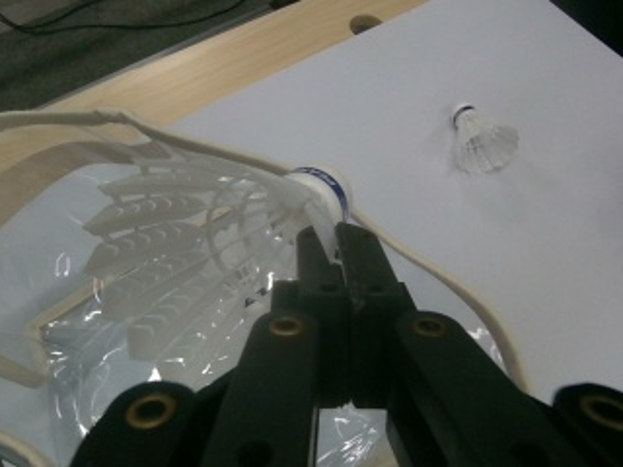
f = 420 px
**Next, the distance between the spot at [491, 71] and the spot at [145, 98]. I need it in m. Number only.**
0.417

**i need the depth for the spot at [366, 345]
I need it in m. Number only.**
0.081

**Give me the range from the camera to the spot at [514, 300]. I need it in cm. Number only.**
40.7

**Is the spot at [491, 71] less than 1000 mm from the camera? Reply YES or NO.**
YES

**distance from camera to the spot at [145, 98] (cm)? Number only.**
45.8

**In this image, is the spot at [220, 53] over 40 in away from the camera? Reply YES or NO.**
NO

